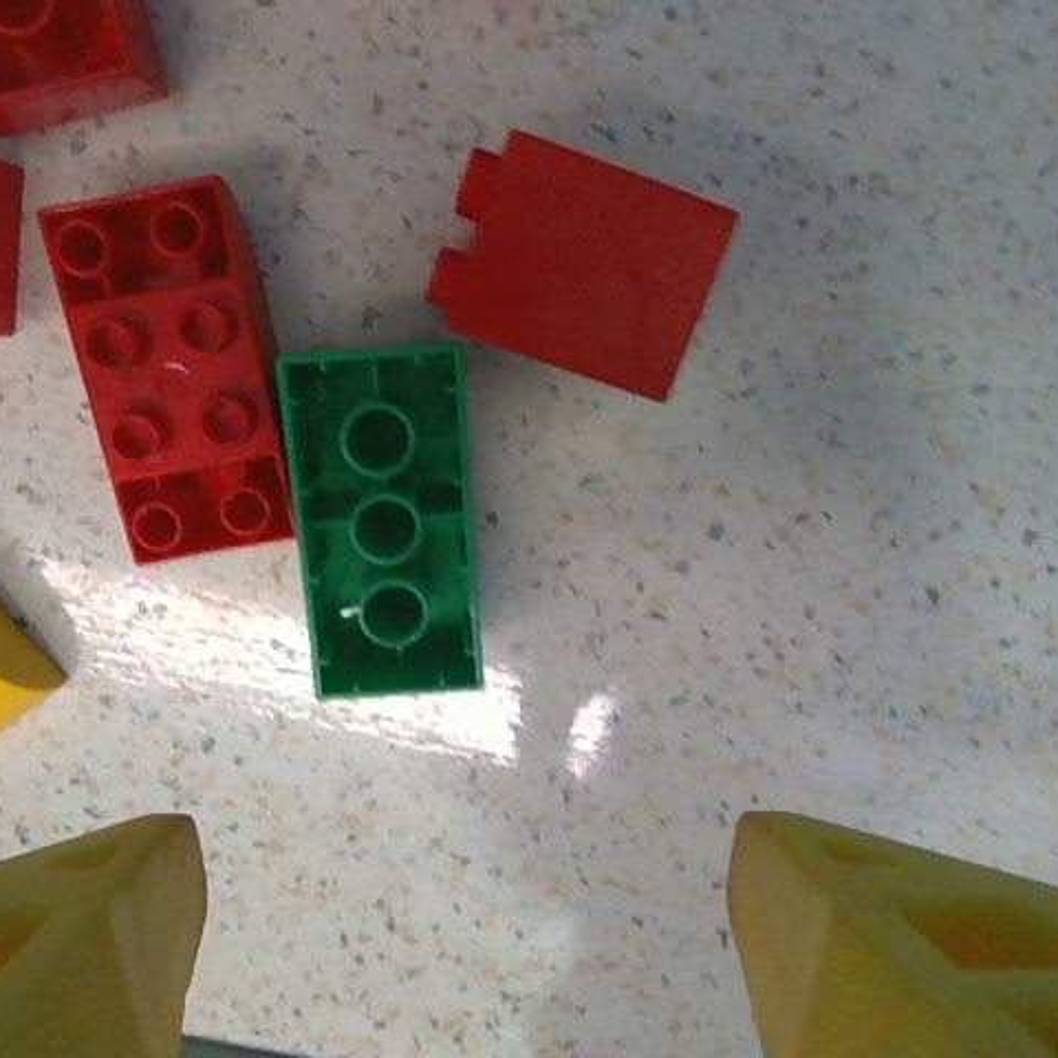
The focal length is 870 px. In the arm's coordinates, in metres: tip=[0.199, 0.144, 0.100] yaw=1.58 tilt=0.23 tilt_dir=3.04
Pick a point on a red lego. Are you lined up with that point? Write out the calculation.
Red lego: at (162, 364)
Spot straight below the gripper: (453, 639)
Gap right in the image ≈ -0.050 m
Gap up in the image ≈ 0.051 m
Image right, in the arm's axes = (cos(yaw), sin(yaw)) = (cos(1.58), sin(1.58)) = (-0.009, 1.000)
Image up, in the arm's axes = (-sin(yaw), cos(yaw)) = (-1.000, -0.009)
Move = gap right × image right + gap up × image up = -0.050 × (-0.009, 1.000) + 0.051 × (-1.000, -0.009) = (-0.051, -0.050) m
New position = tip + move = (0.199, 0.144) + (-0.051, -0.050) = (0.148, 0.094) m
Distance to move = √((-0.051)² + (-0.050)²) = 0.071 m
Lined up (within 0.02 m)? 0.071 ≥ 0.02, so no
